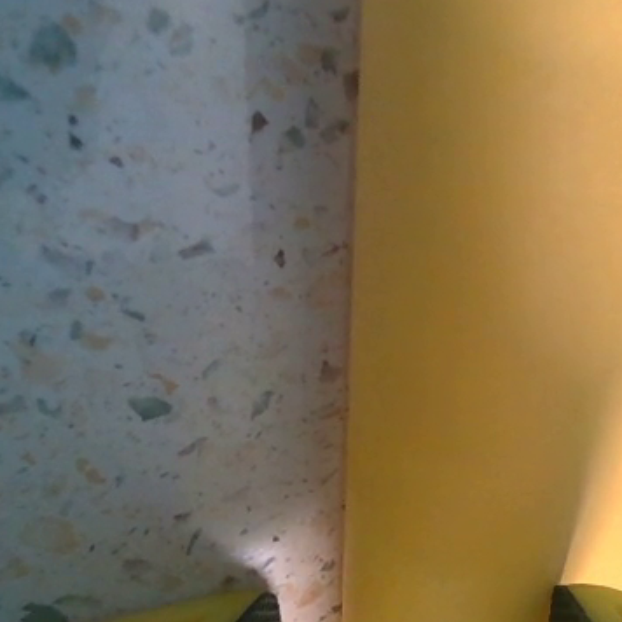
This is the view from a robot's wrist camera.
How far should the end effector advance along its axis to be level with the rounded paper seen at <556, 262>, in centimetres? approx. 0.6 cm
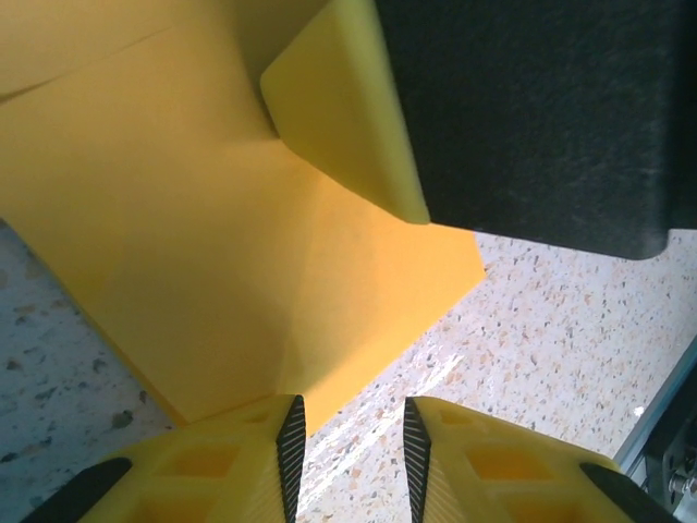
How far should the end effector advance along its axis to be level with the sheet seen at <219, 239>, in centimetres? approx. 1.0 cm
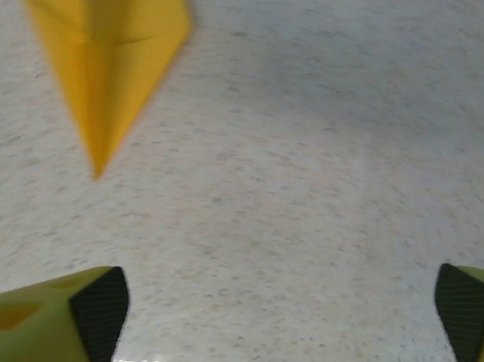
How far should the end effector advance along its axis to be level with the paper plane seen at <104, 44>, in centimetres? approx. 18.9 cm
